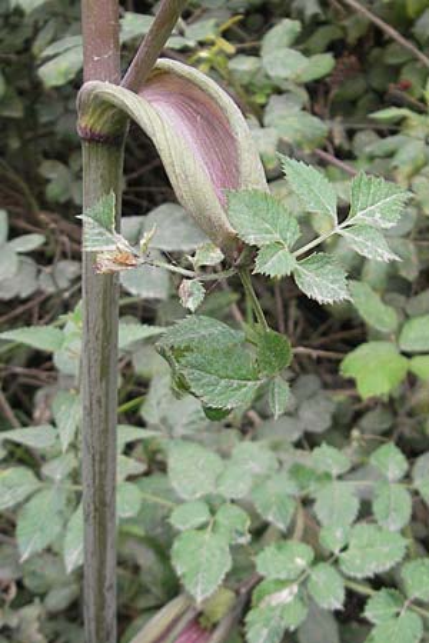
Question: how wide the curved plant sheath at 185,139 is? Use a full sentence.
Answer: The true width of the curved plant sheath at 185,139 is 4.7 cm.

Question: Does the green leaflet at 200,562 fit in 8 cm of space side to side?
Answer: Yes.

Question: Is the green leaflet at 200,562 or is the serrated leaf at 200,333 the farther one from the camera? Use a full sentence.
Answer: Of the two, the green leaflet at 200,562 and the serrated leaf at 200,333, the farther is the green leaflet.

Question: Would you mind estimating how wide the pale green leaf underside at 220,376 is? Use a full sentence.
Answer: Measured across, the pale green leaf underside at 220,376 comes to 3.0 cm.

